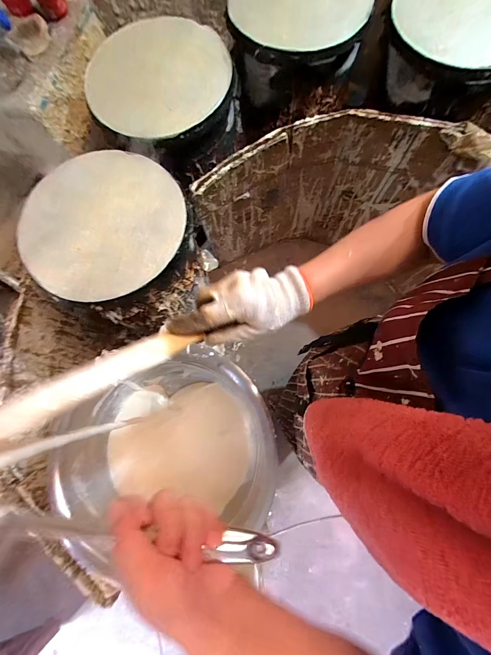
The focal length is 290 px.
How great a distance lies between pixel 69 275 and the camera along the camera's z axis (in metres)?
0.647

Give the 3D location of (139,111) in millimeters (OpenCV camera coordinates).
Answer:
(-273, -558, 749)

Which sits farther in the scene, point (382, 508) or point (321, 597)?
point (321, 597)

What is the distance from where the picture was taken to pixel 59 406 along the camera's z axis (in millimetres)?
253

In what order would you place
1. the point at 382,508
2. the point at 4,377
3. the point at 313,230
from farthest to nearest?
1. the point at 313,230
2. the point at 4,377
3. the point at 382,508

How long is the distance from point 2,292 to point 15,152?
863 millimetres

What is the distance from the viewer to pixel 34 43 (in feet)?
2.745

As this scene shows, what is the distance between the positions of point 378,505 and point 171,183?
727 millimetres

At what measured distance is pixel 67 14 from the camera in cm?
88.2

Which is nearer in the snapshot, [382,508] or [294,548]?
[382,508]

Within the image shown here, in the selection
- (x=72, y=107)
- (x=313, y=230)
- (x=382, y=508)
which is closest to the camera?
(x=382, y=508)

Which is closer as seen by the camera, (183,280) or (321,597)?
(183,280)

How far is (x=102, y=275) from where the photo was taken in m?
0.639

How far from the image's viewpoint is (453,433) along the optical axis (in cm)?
17.5

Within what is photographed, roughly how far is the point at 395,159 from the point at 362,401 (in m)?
0.959

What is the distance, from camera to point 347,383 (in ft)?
1.312

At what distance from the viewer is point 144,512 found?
8.77 inches

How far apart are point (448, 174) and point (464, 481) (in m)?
1.057

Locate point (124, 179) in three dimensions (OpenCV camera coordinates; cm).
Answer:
(-29.2, -35.7, 69.9)

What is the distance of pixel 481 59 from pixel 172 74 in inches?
37.10

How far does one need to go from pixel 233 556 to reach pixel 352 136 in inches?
41.37

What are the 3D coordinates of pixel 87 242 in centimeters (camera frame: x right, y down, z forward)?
(-36.4, -19.5, 66.6)

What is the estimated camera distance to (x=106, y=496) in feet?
2.336
